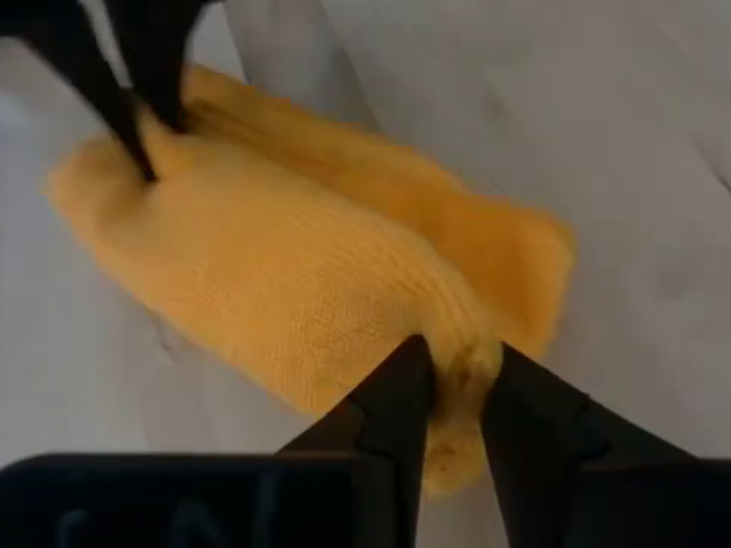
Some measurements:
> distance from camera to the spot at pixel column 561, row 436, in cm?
6.1 cm
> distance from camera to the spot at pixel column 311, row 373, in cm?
12.1 cm
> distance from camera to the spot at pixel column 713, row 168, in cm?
14.0 cm
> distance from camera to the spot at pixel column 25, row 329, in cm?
19.5 cm
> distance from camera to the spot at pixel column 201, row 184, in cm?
15.7 cm
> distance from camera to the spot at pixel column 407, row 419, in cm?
6.7 cm
